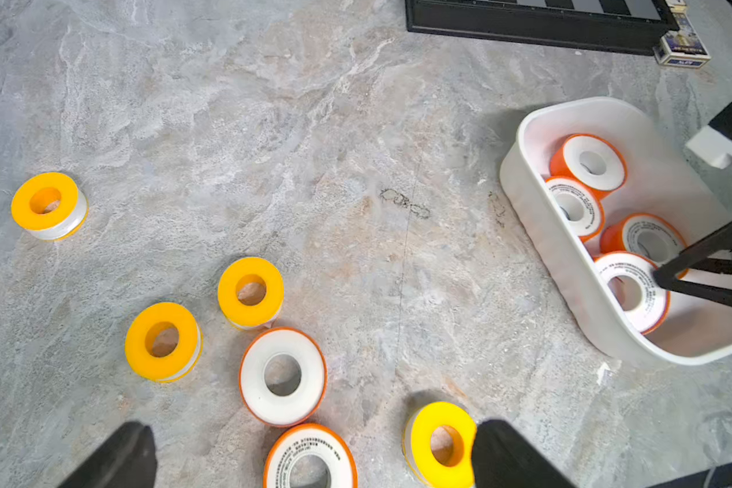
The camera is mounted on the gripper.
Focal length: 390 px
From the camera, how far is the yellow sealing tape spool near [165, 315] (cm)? 33.7 cm
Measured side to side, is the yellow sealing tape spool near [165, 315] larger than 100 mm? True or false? false
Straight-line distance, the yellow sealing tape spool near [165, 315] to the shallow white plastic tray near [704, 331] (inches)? 19.1 in
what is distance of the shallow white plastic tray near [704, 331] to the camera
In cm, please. 35.1 cm
